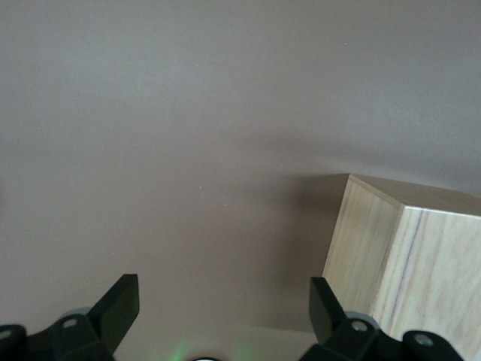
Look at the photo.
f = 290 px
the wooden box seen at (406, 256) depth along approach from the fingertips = 0.273 meters
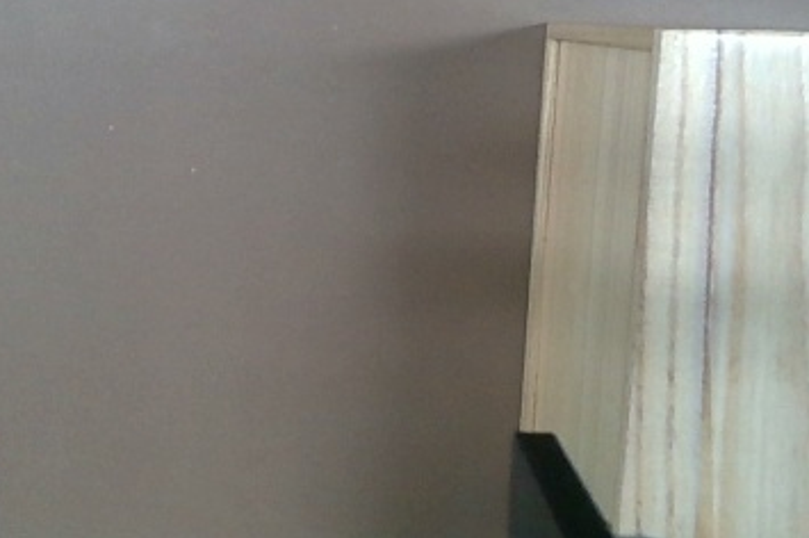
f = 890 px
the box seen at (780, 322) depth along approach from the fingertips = 0.267 meters
